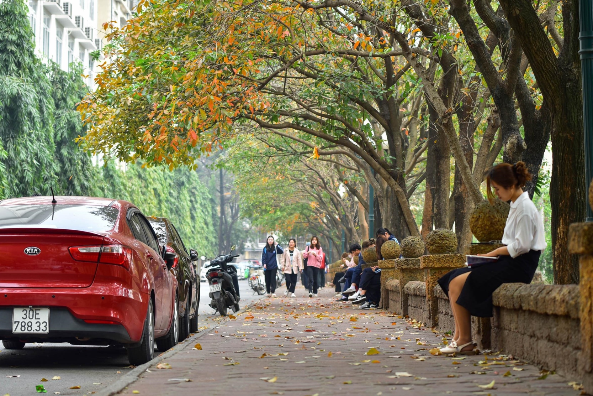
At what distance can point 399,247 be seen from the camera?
1681 cm

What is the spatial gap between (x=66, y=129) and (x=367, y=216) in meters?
13.7

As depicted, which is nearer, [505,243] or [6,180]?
[505,243]

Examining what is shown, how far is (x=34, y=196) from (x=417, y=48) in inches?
325

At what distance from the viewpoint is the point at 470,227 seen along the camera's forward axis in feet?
28.4

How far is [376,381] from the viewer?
6.02 m

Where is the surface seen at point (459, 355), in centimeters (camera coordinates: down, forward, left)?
(142, 750, -147)

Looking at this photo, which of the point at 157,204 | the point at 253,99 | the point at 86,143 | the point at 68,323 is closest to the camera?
the point at 68,323

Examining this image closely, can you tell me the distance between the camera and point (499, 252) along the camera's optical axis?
7186 millimetres

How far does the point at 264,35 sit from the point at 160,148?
120 inches

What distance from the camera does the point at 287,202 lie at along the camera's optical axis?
50.6 meters

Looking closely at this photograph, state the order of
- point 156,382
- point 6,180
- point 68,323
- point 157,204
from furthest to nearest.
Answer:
point 157,204
point 6,180
point 68,323
point 156,382

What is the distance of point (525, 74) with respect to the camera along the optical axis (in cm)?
1907

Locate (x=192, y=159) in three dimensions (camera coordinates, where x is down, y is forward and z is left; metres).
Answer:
(-0.91, 19.49, 2.46)

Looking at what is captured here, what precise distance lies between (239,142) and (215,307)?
15.8 meters

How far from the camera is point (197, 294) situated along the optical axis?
12.8 meters

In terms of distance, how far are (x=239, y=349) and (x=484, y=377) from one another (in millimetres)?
3389

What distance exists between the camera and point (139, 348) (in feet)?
26.3

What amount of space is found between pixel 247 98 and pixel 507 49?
5.77m

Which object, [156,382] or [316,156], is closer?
[156,382]

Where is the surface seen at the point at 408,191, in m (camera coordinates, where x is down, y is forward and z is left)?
(-0.21, 24.56, -3.33)

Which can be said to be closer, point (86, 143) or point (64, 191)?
point (86, 143)

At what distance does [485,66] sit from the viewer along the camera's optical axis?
11.2 m
